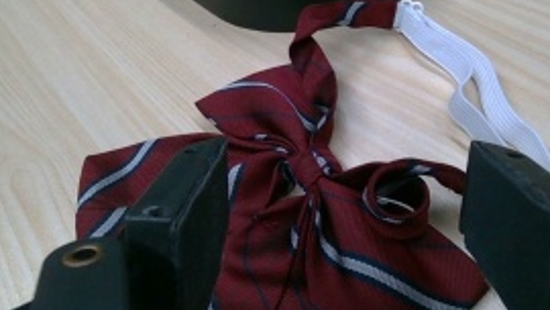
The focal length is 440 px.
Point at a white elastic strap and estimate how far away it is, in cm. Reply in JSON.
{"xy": [493, 123], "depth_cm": 16.8}
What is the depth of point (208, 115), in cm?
19.0
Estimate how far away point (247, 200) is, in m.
0.167
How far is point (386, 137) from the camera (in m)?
0.177
